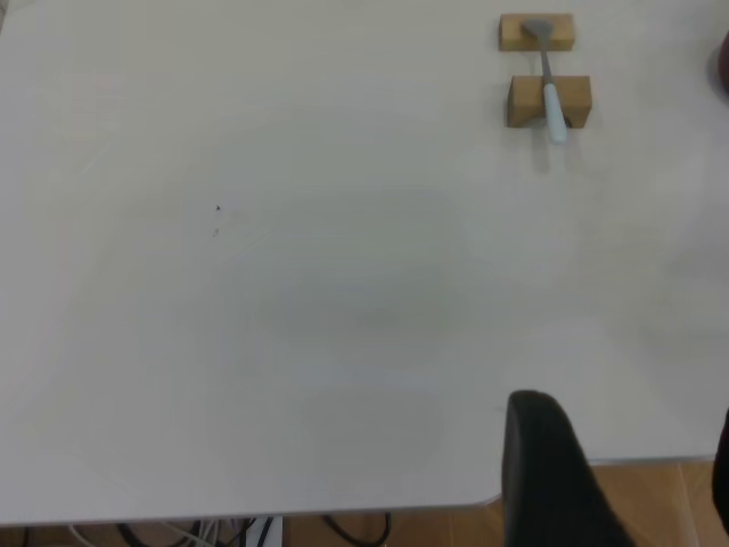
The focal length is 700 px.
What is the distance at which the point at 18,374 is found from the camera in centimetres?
49.8

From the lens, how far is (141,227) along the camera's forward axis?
0.545 meters

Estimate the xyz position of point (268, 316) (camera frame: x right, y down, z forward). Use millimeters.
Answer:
(-76, 25, 509)

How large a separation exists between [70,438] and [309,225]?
225mm

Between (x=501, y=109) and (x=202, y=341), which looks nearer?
(x=202, y=341)

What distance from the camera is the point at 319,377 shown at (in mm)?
488

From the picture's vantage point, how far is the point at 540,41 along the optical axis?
59.7cm

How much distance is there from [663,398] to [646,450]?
3.9cm

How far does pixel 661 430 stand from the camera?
18.29 inches

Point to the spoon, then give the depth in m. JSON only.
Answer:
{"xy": [549, 86], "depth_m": 0.542}

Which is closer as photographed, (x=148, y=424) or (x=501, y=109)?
(x=148, y=424)

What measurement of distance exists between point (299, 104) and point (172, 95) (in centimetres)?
10.9

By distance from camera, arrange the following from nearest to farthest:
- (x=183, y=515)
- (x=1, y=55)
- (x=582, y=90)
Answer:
(x=183, y=515)
(x=582, y=90)
(x=1, y=55)

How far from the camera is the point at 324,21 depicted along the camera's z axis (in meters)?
0.631

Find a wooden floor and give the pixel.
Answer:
(673, 501)

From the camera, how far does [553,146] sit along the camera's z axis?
56.4cm

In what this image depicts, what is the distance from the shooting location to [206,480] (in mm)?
461

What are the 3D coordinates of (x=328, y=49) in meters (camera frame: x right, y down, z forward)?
(-0.038, -0.204, 0.616)

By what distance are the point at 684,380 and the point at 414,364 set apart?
0.183 m
